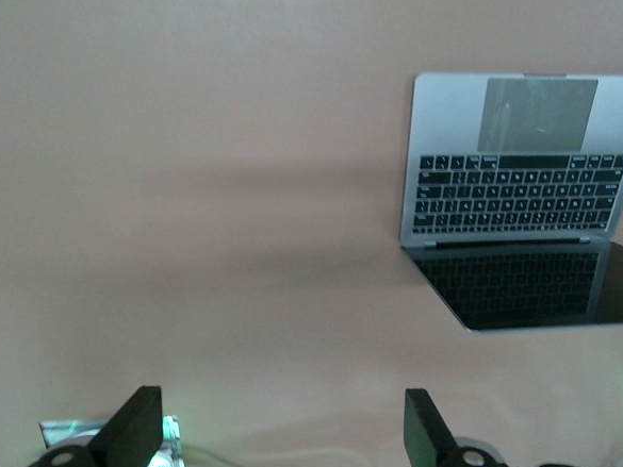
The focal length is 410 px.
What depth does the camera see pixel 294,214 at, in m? Somewhere near 0.507m.
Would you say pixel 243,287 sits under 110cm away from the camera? yes
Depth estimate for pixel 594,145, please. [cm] Roughly 50.9cm from the viewpoint.
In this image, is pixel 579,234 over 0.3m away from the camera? yes
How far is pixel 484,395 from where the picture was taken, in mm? Looks like 653mm.
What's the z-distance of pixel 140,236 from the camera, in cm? About 49.7cm.
